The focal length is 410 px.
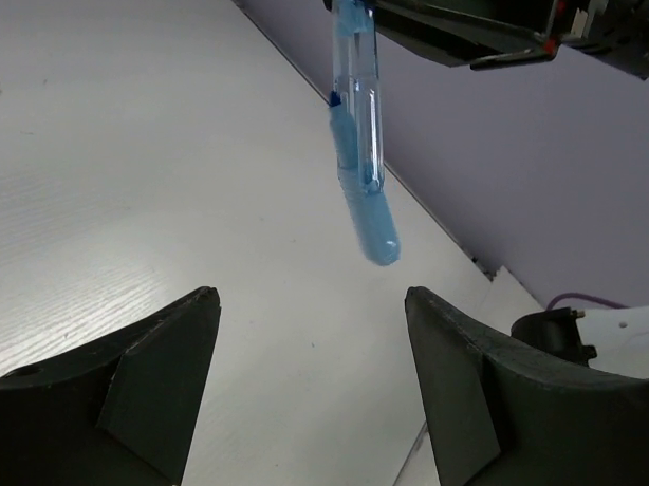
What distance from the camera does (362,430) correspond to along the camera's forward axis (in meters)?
0.383

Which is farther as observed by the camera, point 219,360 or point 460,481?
point 219,360

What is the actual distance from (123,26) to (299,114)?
26.0cm

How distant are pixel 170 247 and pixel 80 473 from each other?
0.328 metres

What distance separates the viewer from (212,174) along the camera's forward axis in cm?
46.6

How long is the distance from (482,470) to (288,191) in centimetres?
46.5

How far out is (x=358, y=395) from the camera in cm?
40.4

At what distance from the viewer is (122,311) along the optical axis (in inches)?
12.75

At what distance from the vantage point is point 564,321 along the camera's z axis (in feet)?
1.318

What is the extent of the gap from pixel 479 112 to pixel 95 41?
54.3 centimetres

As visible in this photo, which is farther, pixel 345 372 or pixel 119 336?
pixel 345 372

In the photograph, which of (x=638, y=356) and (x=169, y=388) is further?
(x=638, y=356)

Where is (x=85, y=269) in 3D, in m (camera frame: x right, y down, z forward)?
(-0.190, 0.021, 0.326)

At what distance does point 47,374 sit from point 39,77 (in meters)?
0.452

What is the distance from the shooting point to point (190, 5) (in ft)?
2.137

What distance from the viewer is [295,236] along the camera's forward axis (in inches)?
19.05

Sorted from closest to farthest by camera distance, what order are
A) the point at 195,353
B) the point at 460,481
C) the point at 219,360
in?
the point at 460,481 < the point at 195,353 < the point at 219,360

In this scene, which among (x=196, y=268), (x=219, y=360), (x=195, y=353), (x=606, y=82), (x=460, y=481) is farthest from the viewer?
(x=606, y=82)

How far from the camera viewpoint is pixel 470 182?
704 mm

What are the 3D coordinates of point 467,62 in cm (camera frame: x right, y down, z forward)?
(6.7, -8.5, 19.4)

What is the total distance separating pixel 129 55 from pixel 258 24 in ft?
1.117

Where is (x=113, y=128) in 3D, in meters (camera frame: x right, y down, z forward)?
(-0.216, -0.118, 0.424)

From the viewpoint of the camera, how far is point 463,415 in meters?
0.086
